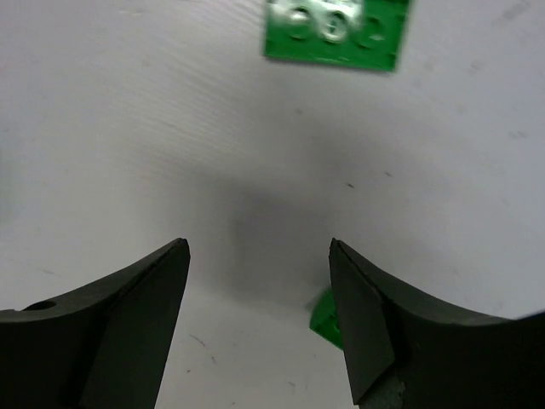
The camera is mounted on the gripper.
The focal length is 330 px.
Of the two, the point at (463,100) and the green scrap at (324,322), the farther is the green scrap at (324,322).
Along the camera's viewing axis, the green plate at (334,30) is one hundred fifty-one millimetres out.
The range from the camera to the point at (210,241) is two hundred eleven millimetres.
For the point at (328,181) versus the point at (306,68), closer to the camera is the point at (306,68).
The depth at the point at (525,81) is one hundred sixty-four millimetres.
The depth at the point at (283,83) is one hundred sixty-nine millimetres.
